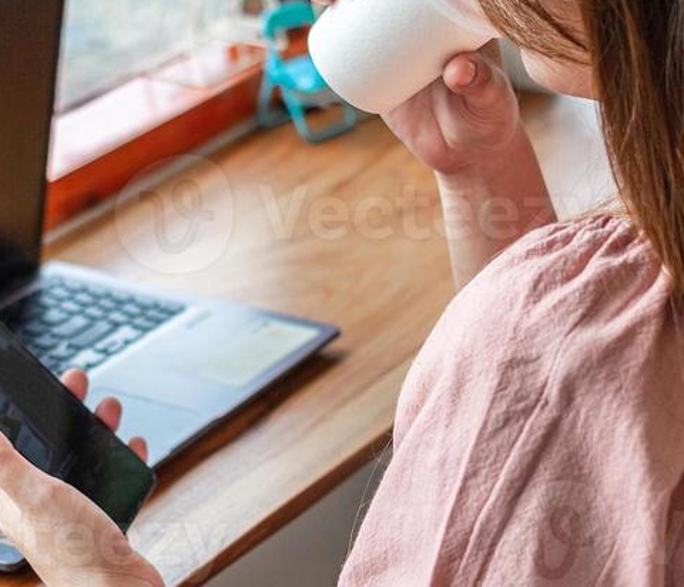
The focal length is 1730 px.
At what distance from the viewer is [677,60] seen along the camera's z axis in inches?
26.9

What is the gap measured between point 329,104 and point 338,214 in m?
0.25

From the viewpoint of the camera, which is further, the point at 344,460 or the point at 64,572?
the point at 344,460

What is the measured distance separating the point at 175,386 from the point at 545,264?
58cm

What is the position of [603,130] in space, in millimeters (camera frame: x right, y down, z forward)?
(111, -69, 729)

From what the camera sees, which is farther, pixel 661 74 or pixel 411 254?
pixel 411 254

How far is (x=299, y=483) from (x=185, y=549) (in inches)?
4.3

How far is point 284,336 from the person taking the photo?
1342 millimetres

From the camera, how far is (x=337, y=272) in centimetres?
149

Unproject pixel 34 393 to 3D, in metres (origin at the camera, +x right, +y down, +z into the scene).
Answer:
(-0.18, 0.06, 1.05)

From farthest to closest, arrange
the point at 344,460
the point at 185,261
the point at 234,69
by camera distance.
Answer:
the point at 234,69 > the point at 185,261 > the point at 344,460

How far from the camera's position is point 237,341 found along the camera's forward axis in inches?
52.5

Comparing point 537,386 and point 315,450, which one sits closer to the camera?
point 537,386

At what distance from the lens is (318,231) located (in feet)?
5.13

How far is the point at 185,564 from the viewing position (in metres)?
1.07

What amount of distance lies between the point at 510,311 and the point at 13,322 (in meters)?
0.69

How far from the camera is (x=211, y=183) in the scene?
1.67 meters

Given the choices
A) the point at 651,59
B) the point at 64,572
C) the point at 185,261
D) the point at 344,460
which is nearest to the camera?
the point at 651,59

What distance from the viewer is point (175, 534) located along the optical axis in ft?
3.62

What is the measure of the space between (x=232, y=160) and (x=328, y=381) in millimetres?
465

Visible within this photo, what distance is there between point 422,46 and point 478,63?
0.18 feet

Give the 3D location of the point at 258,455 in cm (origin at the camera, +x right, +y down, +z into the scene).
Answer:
(-6, 11, 120)

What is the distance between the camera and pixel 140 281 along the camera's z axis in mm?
1447
